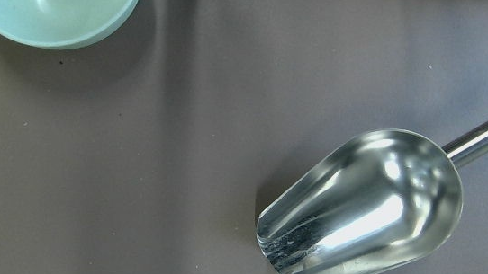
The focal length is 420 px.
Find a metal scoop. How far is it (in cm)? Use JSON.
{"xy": [378, 205], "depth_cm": 29.7}
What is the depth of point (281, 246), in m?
0.315
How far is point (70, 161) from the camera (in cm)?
33.8
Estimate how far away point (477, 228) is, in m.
0.328
